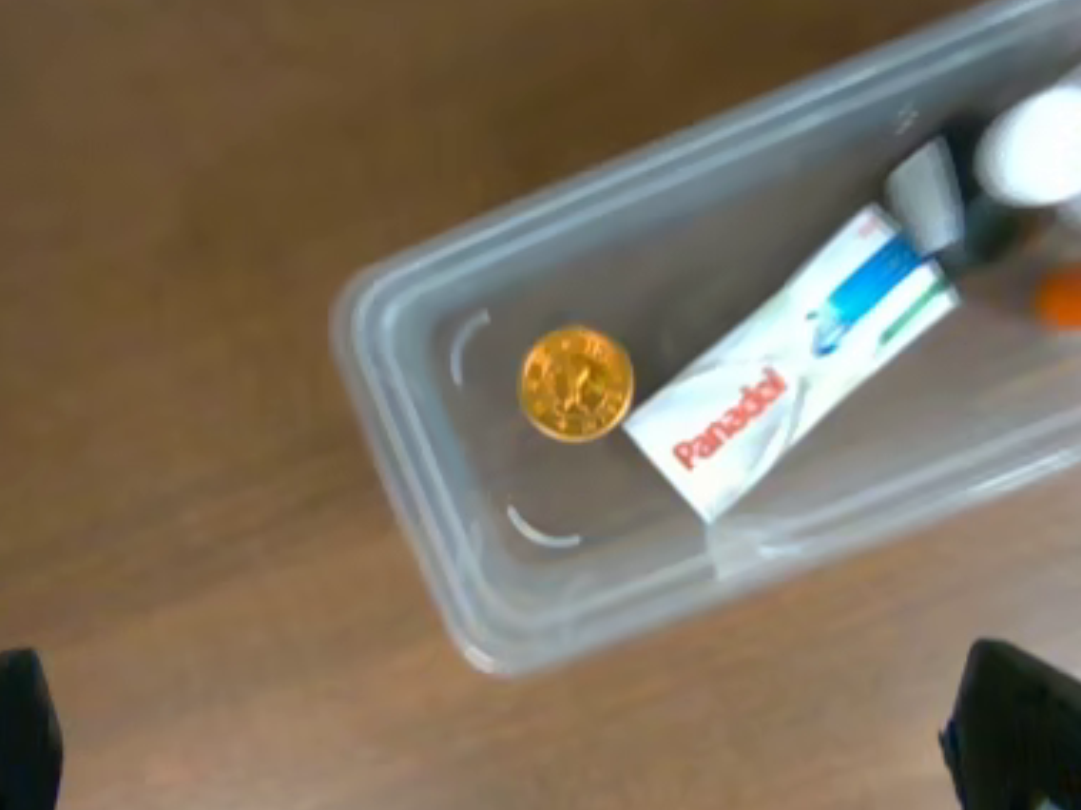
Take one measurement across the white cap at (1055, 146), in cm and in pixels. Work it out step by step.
Real span ≈ 3.1 cm
Endpoints: (1033, 95), (1076, 195)
Span in the image = √((1076 - 1033)² + (195 - 95)²) = 109 px
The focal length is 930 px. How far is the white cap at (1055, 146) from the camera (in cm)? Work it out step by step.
Distance = focal length × real span / span in the image = 930 × 3.1 / 109 = 26.4 cm
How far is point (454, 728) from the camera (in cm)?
37.8
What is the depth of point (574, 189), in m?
0.38
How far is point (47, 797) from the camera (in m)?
0.09
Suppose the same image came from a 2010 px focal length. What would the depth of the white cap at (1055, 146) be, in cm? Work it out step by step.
Distance = focal length × real span / span in the image = 2010 × 3.1 / 109 = 57.2 cm
